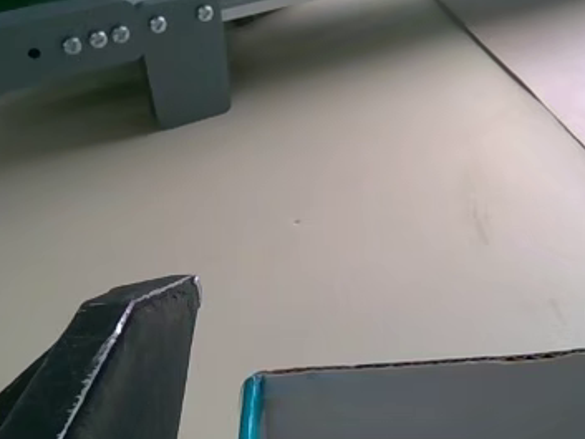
Q1. Checking: how far is the surface at (154, 168) from my camera right now? (in centimeters) Roughly is fine. Leave out the unit.
A1. 33

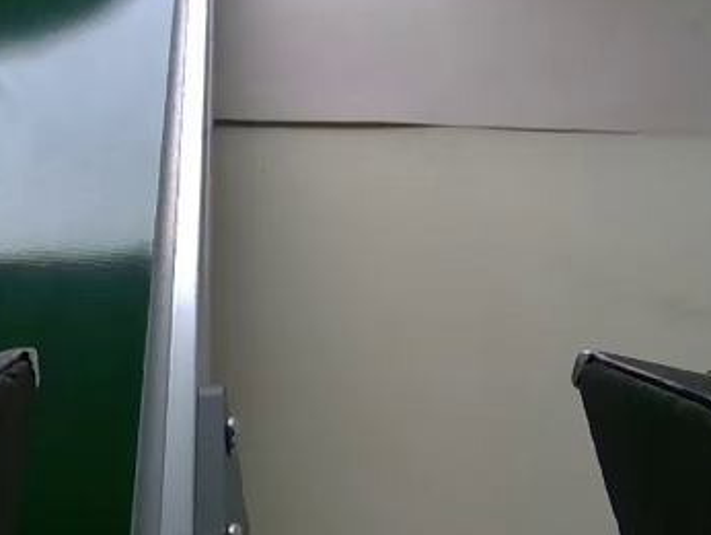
Q2. Checking: how far is the surface at (327, 507) from my camera right now? (in centimeters) Roughly is fine. Leave out the unit.
A2. 20

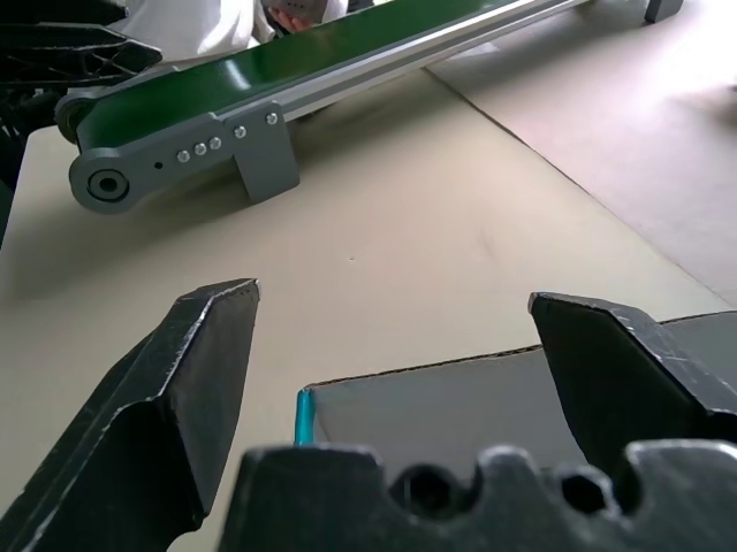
Q3. Checking: how far is the surface at (420, 139) from my camera right now? (in centimeters) Roughly is fine. Leave out the unit.
A3. 38

